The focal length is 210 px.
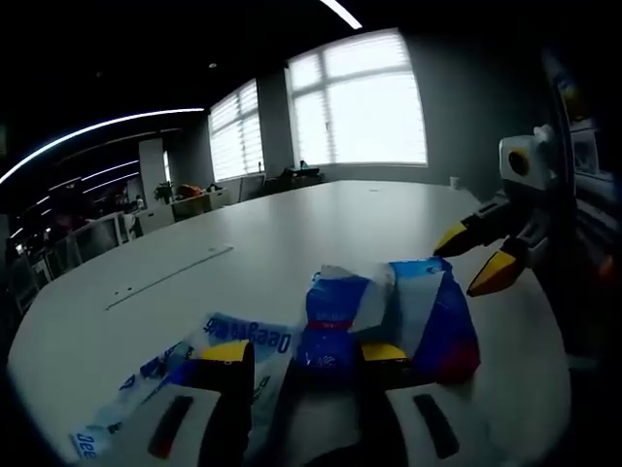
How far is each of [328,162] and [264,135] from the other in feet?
4.19

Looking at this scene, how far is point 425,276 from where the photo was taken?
0.12 metres

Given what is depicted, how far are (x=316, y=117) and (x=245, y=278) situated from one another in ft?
8.93

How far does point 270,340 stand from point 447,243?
0.19 m

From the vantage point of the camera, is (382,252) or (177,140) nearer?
(382,252)

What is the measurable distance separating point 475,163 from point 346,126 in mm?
1523

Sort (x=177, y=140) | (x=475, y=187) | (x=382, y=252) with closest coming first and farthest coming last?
(x=382, y=252), (x=475, y=187), (x=177, y=140)

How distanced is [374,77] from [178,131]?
18.543 ft

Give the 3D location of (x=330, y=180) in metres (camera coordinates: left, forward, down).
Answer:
(-0.284, 2.469, -0.821)

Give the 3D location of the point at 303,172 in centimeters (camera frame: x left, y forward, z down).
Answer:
(5.4, 240.1, -89.7)

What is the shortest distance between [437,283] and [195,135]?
5.98 metres

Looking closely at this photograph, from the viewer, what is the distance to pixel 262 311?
21.6 centimetres

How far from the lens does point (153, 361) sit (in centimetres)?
12.8

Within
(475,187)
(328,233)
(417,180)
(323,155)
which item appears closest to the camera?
(328,233)

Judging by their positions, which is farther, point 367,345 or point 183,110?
point 183,110

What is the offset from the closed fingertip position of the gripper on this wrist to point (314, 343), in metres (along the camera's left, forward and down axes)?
(-0.007, 0.003, 0.015)

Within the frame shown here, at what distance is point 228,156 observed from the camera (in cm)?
386.2

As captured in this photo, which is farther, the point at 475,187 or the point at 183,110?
the point at 183,110

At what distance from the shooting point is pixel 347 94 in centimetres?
194.4

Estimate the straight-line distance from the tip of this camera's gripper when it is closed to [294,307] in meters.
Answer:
0.10

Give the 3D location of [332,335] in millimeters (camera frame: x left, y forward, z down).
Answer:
(-17, 129, 60)

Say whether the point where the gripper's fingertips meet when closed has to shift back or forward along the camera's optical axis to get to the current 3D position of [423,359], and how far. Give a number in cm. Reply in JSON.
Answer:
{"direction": "back", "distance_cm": 2.3}

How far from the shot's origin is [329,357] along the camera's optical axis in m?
0.12

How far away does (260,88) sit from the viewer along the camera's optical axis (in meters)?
2.65

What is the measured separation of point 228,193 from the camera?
3.56 m

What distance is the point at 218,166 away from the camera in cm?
424.4

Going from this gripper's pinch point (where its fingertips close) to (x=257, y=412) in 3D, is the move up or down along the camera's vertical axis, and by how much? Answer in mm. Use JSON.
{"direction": "down", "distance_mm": 47}
